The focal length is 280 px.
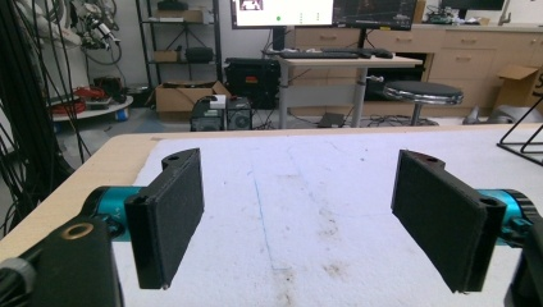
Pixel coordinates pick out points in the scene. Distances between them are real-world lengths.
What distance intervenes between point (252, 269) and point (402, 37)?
272.6 cm

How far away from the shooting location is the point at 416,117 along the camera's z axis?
1.290m

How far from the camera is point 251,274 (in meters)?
0.196

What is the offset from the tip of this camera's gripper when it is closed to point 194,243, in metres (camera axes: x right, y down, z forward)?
(-0.072, 0.066, 0.110)

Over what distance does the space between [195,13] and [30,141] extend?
7.065ft

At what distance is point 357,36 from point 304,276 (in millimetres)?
2647

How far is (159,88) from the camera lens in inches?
95.99

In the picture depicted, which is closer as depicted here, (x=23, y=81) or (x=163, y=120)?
(x=23, y=81)

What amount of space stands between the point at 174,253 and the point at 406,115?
3.056 m

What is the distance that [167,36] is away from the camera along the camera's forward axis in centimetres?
294.6

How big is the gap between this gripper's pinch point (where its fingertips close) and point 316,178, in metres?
0.211

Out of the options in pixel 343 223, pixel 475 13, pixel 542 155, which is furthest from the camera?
pixel 475 13

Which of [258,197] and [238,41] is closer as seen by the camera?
[258,197]

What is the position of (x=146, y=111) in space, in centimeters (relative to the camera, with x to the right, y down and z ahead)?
(-125.6, -41.4, 278.3)

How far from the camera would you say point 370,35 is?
238.3 centimetres

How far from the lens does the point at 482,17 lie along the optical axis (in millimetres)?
2786

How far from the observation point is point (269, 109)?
2.889 meters

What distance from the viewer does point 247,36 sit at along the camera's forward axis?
2904 mm

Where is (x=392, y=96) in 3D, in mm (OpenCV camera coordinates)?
(525, -246, 1204)

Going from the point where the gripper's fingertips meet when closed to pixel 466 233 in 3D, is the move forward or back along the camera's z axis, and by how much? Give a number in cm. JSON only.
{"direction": "back", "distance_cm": 4.5}

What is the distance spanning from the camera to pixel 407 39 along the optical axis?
7.940ft

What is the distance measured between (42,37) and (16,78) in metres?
1.600

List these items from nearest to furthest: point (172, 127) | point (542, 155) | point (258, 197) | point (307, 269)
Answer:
point (307, 269)
point (258, 197)
point (542, 155)
point (172, 127)

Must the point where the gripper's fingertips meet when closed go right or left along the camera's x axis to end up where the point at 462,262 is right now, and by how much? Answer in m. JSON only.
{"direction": "right", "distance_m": 0.039}

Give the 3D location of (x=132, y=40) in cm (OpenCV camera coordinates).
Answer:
(-144.3, -117.2, 286.4)

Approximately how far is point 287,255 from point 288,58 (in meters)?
1.397

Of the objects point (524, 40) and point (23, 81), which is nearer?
point (23, 81)
